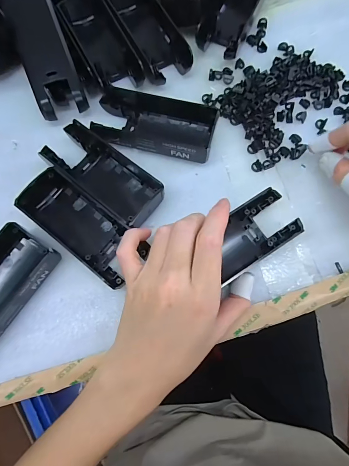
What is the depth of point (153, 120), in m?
0.25
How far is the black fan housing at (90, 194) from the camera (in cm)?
24.6
